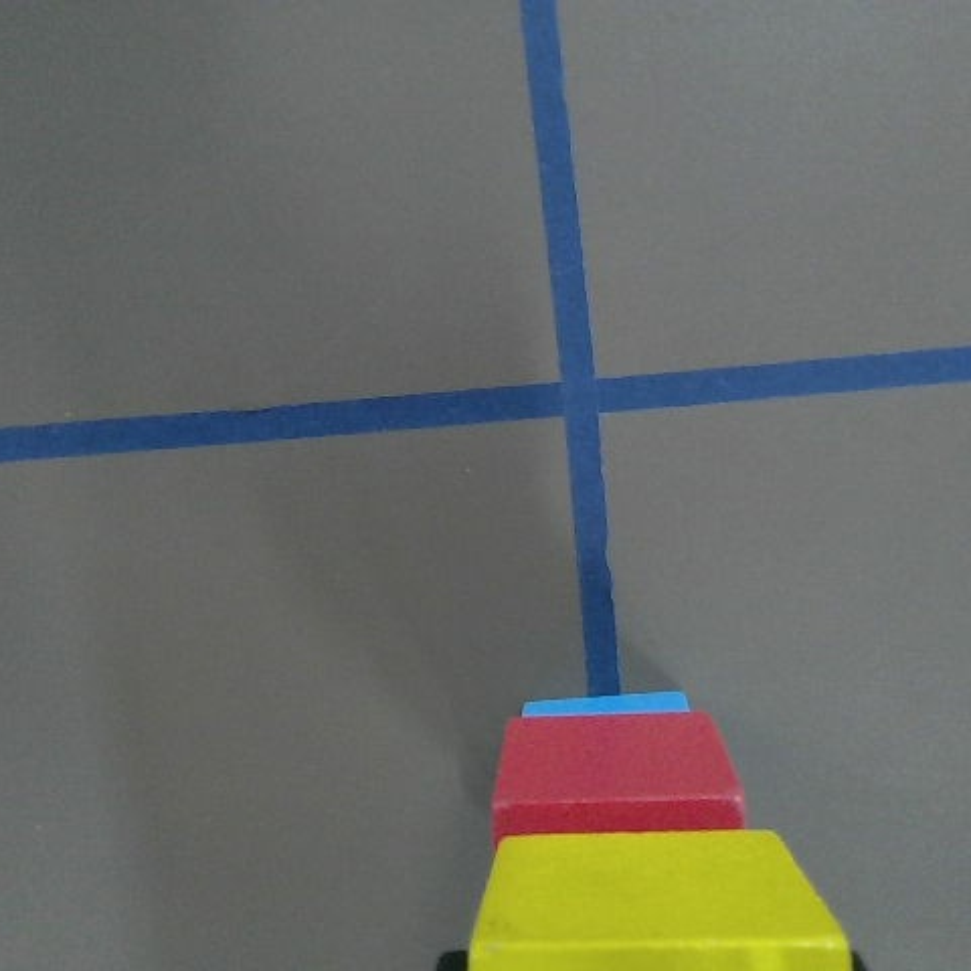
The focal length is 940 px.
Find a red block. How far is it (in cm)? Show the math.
Position in the image: (615, 773)
Edges: (497, 781), (733, 765)
Span in pixels = √((733 − 497)² + (781 − 765)²) = 237 px
True span ≈ 4.9 cm
Depth = focal length × true span / span in pixels = 940 × 4.9 / 237 = 19.4 cm
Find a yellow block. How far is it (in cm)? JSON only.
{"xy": [654, 901], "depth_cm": 14.6}
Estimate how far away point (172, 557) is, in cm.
27.8
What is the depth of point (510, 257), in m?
0.268
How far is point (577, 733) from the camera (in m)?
0.216
